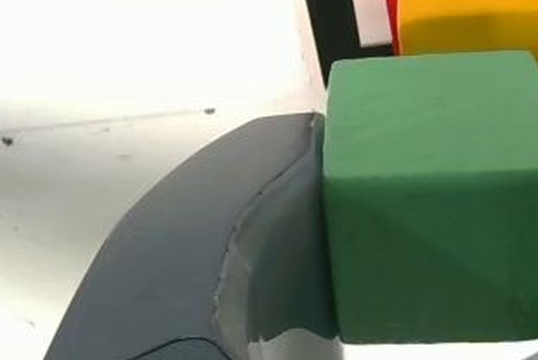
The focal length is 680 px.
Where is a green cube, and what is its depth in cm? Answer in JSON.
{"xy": [467, 218], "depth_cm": 10.4}
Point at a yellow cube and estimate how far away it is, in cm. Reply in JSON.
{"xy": [483, 0], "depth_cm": 17.7}
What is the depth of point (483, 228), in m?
0.105
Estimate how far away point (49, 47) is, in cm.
28.4
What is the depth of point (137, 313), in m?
0.080
